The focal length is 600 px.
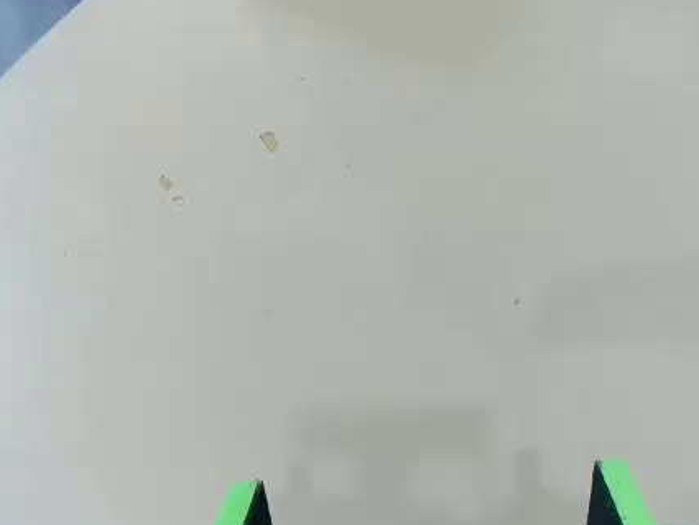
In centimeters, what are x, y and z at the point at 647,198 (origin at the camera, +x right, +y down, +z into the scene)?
(12.8, -2.9, 23.4)

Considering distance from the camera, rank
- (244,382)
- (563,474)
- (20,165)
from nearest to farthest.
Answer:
(563,474) → (244,382) → (20,165)

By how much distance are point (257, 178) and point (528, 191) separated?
0.412ft

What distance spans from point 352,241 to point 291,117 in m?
0.071

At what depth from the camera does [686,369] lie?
215mm

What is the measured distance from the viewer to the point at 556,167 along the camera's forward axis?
0.246m

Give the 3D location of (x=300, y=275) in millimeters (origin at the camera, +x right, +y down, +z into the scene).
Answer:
(-22, 6, 264)

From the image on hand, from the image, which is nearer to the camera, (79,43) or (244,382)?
(244,382)

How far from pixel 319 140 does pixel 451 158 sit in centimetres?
6.3

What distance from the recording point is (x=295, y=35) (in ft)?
0.961

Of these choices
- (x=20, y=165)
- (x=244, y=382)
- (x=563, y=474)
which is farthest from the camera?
(x=20, y=165)

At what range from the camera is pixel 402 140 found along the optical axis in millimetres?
266

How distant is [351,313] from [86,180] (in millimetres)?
171

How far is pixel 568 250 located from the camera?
0.780 feet

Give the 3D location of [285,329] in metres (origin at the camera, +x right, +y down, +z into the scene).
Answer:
(-0.028, 0.030, 0.260)

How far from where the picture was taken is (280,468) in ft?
0.814

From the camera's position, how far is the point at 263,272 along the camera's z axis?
269 mm

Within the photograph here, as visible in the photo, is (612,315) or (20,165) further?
(20,165)

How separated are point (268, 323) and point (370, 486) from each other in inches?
3.32

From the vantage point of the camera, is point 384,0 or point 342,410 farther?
point 384,0

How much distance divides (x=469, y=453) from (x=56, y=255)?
0.238 m

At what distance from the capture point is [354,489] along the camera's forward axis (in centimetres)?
23.8

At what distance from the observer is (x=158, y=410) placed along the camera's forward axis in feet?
0.879
